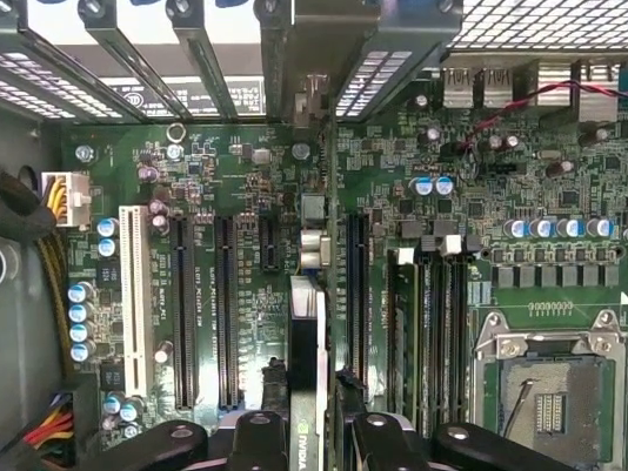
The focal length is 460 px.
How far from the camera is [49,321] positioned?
0.203 meters

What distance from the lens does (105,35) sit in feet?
0.362

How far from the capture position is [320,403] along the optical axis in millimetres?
141

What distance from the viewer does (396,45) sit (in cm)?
11.8

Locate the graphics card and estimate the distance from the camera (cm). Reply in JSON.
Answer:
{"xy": [307, 387], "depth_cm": 14.0}

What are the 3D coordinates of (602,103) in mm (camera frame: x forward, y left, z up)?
(197, -119, 55)

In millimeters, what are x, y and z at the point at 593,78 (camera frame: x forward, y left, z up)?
(196, -115, 65)

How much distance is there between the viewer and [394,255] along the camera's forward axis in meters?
0.221

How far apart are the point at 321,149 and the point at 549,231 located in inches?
4.57

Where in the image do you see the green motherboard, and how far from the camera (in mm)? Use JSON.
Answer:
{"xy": [502, 166], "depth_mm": 215}

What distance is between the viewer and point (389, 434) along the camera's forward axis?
98mm

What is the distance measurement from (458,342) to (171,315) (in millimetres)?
137

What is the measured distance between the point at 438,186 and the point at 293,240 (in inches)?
2.77

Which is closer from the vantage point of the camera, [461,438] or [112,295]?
[461,438]

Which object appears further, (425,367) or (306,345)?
(425,367)

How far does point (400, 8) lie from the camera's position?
0.108 meters

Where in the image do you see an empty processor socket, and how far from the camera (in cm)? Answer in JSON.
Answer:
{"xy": [549, 395], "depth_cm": 23.0}

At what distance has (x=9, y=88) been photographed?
148 mm

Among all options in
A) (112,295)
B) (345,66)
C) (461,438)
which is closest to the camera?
(461,438)

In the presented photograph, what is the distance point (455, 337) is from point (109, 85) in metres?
0.184
